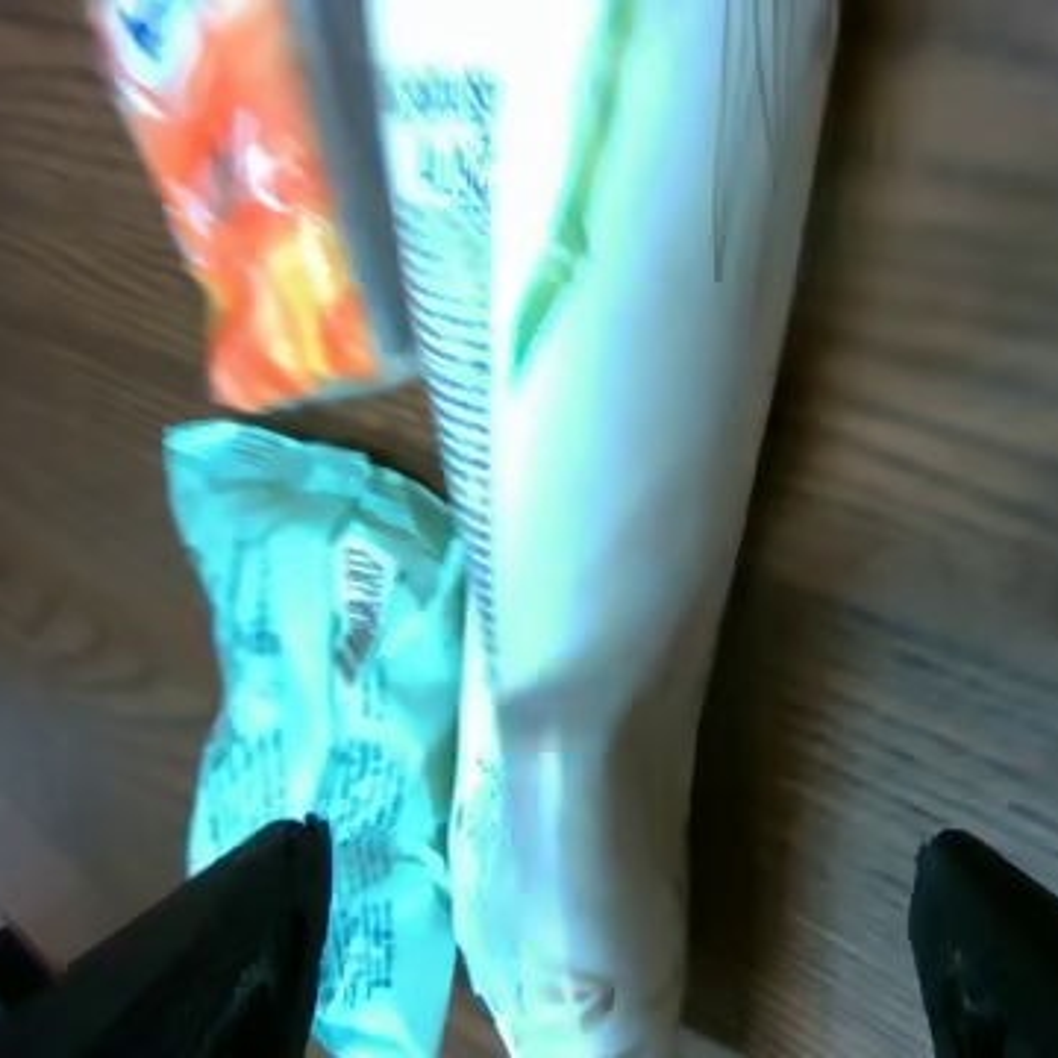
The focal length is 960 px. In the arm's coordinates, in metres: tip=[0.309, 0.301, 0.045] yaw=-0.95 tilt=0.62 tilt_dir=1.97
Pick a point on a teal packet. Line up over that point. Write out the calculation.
Teal packet: pixel (315, 530)
Spot straight below the gripper: (836, 678)
Gap right in the image ~ -0.093 m
Gap up in the image ~ 0.009 m
Image right, in the arm's axes = (cos(yaw), sin(yaw)) = (cos(-0.95), sin(-0.95)) = (0.582, -0.813)
Image up, in the arm's axes = (-sin(yaw), cos(yaw)) = (0.813, 0.582)
Move = gap right * image right + gap up * image up = -0.093 * (0.582, -0.813) + 0.009 * (0.813, 0.582) = (-0.047, 0.081) m
Target = tip + move = (0.309, 0.301) + (-0.047, 0.081) = (0.262, 0.382) m
Distance to move = sqrt((-0.047)**2 + 0.081**2) = 0.094 m
Lined up to begin with (within 0.02 m)? 0.094 >= 0.02, so no
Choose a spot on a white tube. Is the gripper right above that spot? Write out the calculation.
White tube: pixel (603, 121)
Spot straight below the gripper: (836, 678)
Gap right in the image ~ -0.007 m
Gap up in the image ~ 0.070 m
Image right, in the arm's axes = (cos(yaw), sin(yaw)) = (cos(-0.95), sin(-0.95)) = (0.582, -0.813)
Image up, in the arm's axes = (-sin(yaw), cos(yaw)) = (0.813, 0.582)
Move = gap right * image right + gap up * image up = -0.007 * (0.582, -0.813) + 0.070 * (0.813, 0.582) = (0.053, 0.046) m
Target = tip + move = (0.309, 0.301) + (0.053, 0.046) = (0.362, 0.347) m
Distance to move = sqrt(0.053**2 + 0.046**2) = 0.070 m
Lined up (within 0.02 m)? 0.070 >= 0.02, so no
